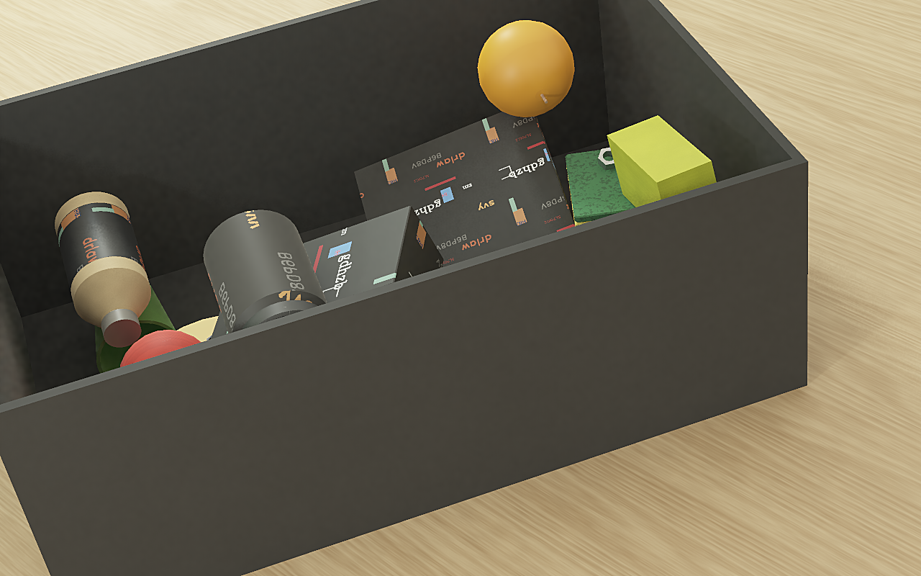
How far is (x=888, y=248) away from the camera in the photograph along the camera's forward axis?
147.2cm

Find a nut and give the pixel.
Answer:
[604,162]

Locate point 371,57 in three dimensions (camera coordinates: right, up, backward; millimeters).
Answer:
(-79, 206, -1508)

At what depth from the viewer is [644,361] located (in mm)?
1278

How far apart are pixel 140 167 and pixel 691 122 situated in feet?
1.594

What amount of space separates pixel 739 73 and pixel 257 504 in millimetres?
746

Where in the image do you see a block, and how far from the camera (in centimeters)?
(657,162), 127.0 centimeters

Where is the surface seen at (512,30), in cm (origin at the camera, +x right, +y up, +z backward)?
(4.3, 21.4, -140.4)

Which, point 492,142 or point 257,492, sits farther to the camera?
point 492,142

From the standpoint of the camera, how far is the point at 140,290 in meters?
1.373

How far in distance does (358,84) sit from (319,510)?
43.6 centimetres

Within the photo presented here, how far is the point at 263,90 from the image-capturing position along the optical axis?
1.492 meters

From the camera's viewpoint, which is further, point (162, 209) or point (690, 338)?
point (162, 209)

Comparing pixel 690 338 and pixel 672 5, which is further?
pixel 672 5

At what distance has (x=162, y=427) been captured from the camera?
1.165 meters

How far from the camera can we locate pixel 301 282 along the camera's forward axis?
1214mm

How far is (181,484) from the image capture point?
3.941ft

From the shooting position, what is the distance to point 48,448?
1.144 meters

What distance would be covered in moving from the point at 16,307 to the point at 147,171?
0.178 metres
